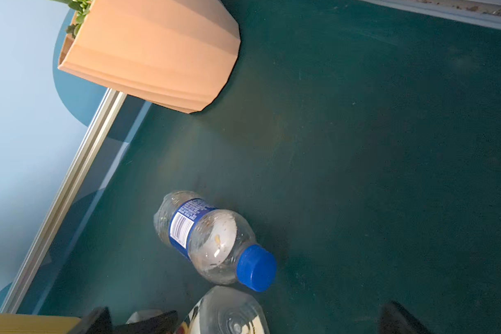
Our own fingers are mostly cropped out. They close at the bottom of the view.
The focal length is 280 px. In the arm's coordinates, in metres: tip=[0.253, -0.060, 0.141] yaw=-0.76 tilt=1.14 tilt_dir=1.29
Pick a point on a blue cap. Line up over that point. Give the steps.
Blue cap: pixel (256, 270)
Where the gripper would land: (379, 315)
Offset right in the image ≈ -0.070 m
Offset up in the image ≈ 0.029 m
Image right, in the arm's axes = (cos(yaw), sin(yaw)) = (cos(-0.76), sin(-0.76)) = (0.725, -0.689)
Image up, in the arm's axes = (-sin(yaw), cos(yaw)) = (0.689, 0.725)
Move = offset right × image right + offset up × image up = -0.070 × (0.725, -0.689) + 0.029 × (0.689, 0.725) = (-0.031, 0.069) m
New position = tip + move = (0.253, -0.060) + (-0.031, 0.069) = (0.222, 0.009) m
Length of the move = √((-0.031)² + 0.069²) = 0.076 m
Lined up before the move (within 0.02 m)? 0.076 ≥ 0.02, so no
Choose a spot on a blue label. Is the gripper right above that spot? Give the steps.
Blue label: pixel (190, 211)
Where the gripper would land: (379, 315)
Offset right in the image ≈ -0.141 m
Offset up in the image ≈ 0.086 m
Image right, in the arm's axes = (cos(yaw), sin(yaw)) = (cos(-0.76), sin(-0.76)) = (0.725, -0.689)
Image up, in the arm's axes = (-sin(yaw), cos(yaw)) = (0.689, 0.725)
Move = offset right × image right + offset up × image up = -0.141 × (0.725, -0.689) + 0.086 × (0.689, 0.725) = (-0.043, 0.159) m
New position = tip + move = (0.253, -0.060) + (-0.043, 0.159) = (0.210, 0.099) m
Length of the move = √((-0.043)² + 0.159²) = 0.165 m
Lined up (within 0.02 m)? 0.165 ≥ 0.02, so no
